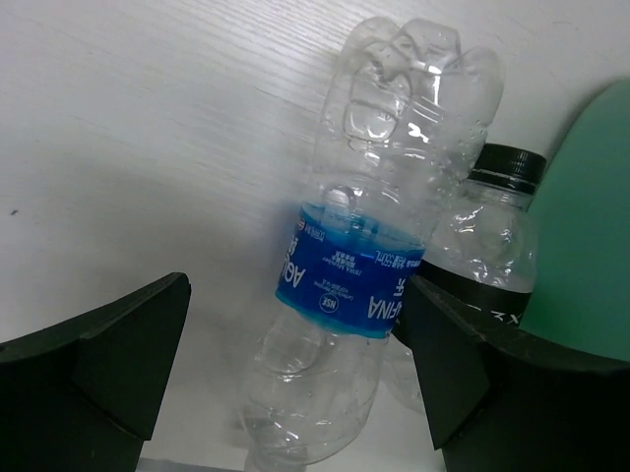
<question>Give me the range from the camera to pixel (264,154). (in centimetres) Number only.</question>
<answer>18.8</answer>
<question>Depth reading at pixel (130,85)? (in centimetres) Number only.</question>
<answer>16.8</answer>
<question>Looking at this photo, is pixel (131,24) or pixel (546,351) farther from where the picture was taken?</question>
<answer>pixel (131,24)</answer>
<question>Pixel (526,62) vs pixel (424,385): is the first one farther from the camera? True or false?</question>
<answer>true</answer>
